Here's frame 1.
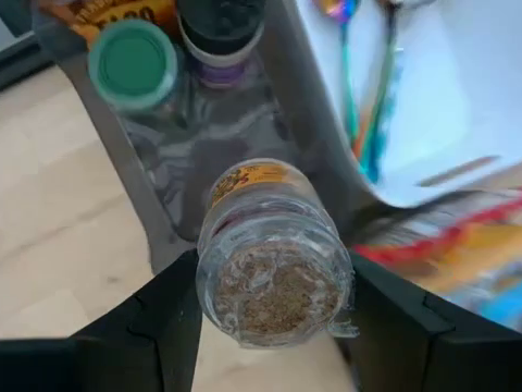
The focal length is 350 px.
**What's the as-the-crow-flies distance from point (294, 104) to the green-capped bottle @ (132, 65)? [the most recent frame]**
15.1 cm

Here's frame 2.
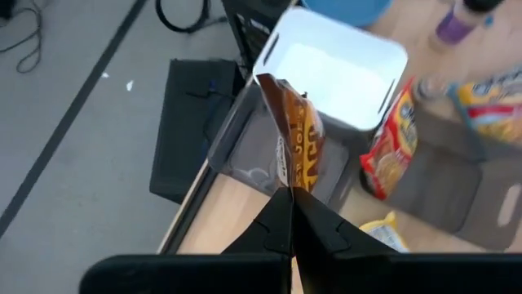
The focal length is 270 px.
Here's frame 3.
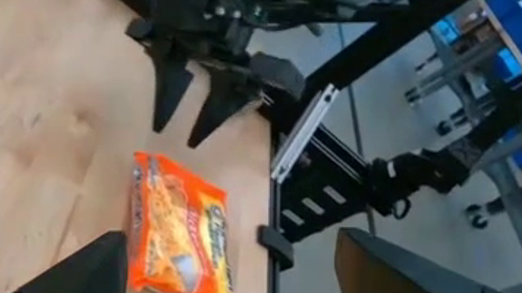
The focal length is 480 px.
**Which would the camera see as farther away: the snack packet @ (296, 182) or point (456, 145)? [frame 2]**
Point (456, 145)

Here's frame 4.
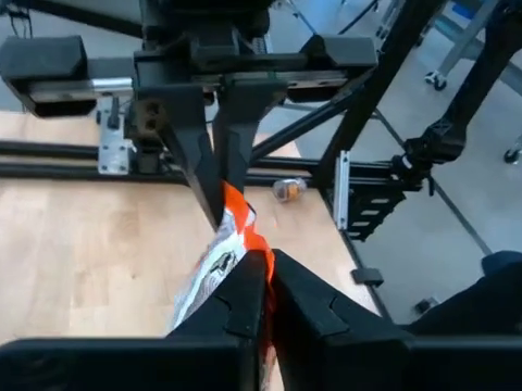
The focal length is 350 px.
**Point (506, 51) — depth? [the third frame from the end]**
43.4 cm

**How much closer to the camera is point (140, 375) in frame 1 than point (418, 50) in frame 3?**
562.7 cm

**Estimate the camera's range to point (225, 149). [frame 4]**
17.9 cm

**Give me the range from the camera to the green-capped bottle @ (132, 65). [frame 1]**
17.3 cm

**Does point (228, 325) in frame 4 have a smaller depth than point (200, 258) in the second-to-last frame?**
Yes

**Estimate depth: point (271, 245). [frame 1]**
7.8 cm

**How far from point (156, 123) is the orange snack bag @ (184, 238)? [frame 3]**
12.0 cm

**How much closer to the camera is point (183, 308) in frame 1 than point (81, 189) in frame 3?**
31.4 cm

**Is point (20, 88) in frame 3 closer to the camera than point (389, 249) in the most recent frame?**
Yes

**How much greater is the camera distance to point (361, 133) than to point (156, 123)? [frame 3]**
311.3 cm

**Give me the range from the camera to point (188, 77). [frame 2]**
86.9 cm

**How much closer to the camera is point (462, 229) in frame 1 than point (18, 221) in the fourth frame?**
27.7 cm

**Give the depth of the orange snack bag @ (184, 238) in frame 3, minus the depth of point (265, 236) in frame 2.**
33.2 cm

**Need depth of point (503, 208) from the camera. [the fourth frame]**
265.6 cm

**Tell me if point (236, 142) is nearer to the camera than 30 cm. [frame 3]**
No

